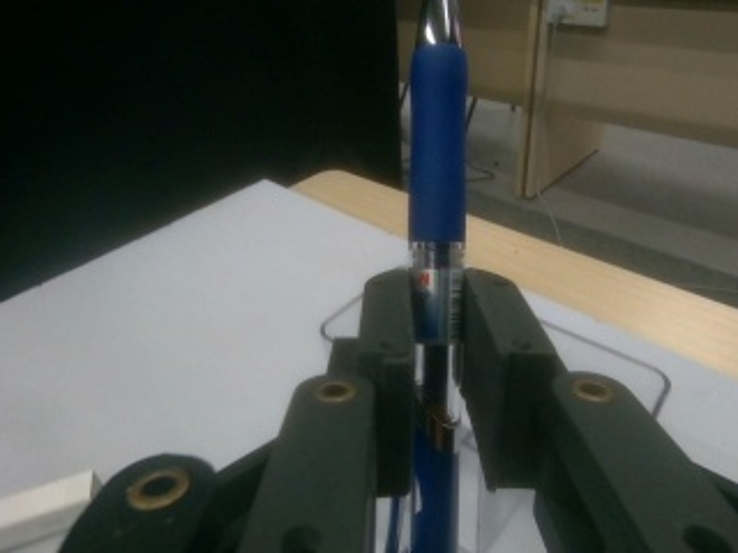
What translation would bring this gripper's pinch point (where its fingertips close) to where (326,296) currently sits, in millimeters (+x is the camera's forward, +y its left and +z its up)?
(288, 47, -9)

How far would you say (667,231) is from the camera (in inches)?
63.72

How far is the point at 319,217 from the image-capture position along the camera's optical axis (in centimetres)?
50.0

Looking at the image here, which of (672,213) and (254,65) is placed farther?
(672,213)

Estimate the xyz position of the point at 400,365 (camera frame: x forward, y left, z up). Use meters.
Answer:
(0.068, -0.004, -0.012)

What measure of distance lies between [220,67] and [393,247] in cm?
78.9

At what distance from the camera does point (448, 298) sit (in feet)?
0.281

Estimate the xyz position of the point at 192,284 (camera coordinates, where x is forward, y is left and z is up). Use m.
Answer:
(0.430, 0.148, -0.007)

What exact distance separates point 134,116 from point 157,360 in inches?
29.06

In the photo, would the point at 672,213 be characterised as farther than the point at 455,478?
Yes

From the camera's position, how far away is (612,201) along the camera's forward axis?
1.789m

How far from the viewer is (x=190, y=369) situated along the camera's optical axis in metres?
0.349

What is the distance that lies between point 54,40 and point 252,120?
1.310ft

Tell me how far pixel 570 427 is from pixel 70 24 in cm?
101.9

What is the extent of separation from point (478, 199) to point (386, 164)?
1.682ft

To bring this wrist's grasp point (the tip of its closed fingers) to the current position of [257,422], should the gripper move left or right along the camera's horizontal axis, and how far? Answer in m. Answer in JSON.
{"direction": "left", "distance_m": 0.081}

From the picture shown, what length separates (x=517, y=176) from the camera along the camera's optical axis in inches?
70.07

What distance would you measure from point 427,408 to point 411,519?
19 millimetres

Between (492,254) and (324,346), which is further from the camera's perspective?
(492,254)

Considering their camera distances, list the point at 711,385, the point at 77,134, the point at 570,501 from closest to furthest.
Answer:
the point at 570,501 → the point at 711,385 → the point at 77,134

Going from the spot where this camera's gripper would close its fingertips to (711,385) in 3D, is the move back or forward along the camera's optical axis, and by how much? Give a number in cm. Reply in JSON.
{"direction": "forward", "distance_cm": 18.1}

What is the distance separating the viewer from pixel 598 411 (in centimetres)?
6.1

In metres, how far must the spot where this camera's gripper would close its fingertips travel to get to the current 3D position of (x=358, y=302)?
0.279

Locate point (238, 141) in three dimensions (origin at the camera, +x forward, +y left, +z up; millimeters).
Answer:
(1125, 287, 299)

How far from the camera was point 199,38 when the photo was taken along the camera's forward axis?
0.994m

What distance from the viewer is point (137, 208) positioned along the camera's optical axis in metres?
0.995

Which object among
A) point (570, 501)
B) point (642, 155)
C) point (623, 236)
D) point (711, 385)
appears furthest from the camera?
point (642, 155)
